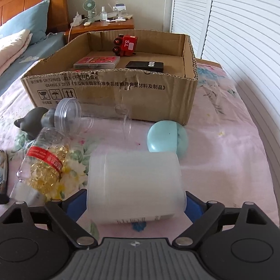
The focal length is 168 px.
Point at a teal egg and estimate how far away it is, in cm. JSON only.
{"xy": [167, 139], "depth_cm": 19.0}
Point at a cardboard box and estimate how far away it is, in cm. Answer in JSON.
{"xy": [118, 87], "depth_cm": 18.9}
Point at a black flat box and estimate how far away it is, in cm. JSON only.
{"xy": [144, 66], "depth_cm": 27.6}
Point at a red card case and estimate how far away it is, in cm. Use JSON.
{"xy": [96, 62], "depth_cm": 29.3}
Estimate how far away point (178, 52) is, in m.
0.342
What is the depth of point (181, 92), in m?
0.177
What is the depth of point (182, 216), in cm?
15.8
